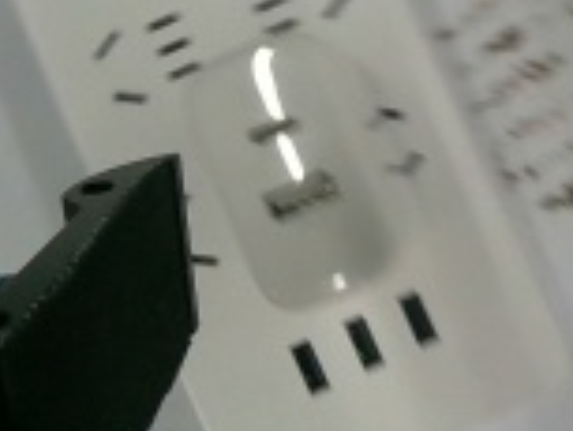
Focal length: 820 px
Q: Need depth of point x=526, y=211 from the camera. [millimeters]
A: 215 millimeters
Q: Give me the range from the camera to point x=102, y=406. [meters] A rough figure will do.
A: 0.08 meters
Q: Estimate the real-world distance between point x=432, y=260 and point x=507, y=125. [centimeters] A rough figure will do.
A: 5 centimeters
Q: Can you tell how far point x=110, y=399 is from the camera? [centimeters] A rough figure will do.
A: 8 centimeters
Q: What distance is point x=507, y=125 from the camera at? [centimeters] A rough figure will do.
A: 21 centimeters
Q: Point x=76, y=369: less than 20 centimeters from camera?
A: yes
